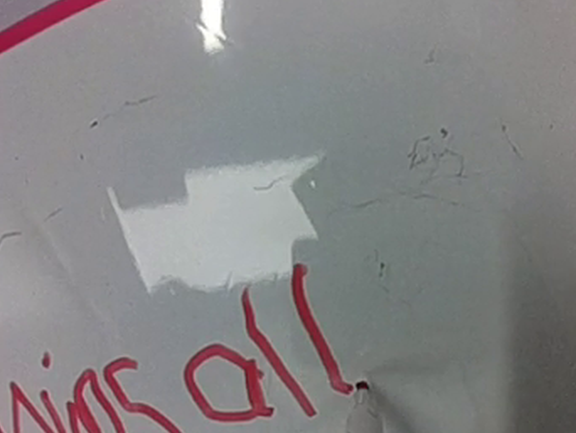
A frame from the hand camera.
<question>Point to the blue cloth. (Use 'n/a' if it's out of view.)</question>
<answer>n/a</answer>
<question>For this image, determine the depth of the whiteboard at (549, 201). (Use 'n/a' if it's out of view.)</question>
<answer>0.128 metres.</answer>
